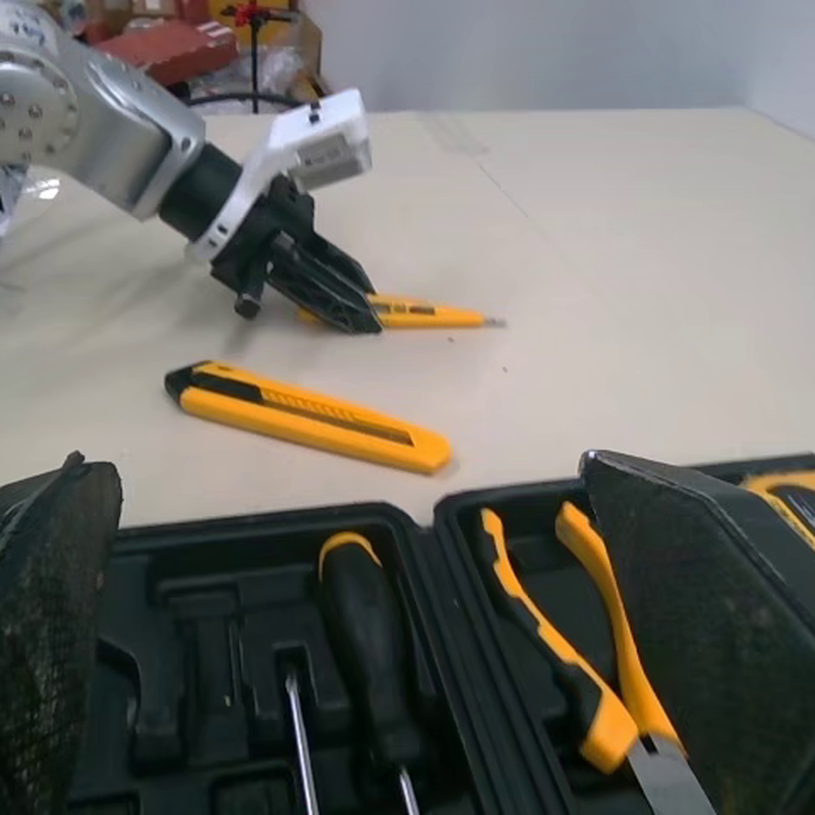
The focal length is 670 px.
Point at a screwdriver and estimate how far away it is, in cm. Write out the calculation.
Position in the image: (362, 612)
Opposite edges: (346, 683), (405, 666)
Apparent size = sqrt((405 - 346)^2 + (683 - 666)^2) = 61 px
True size ≈ 1.9 cm
Distance from the camera = focal length * true size / apparent size = 670 * 1.9 / 61 = 20.9 cm
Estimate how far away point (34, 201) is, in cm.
48.6
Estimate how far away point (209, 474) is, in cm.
28.3
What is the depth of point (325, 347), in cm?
35.6
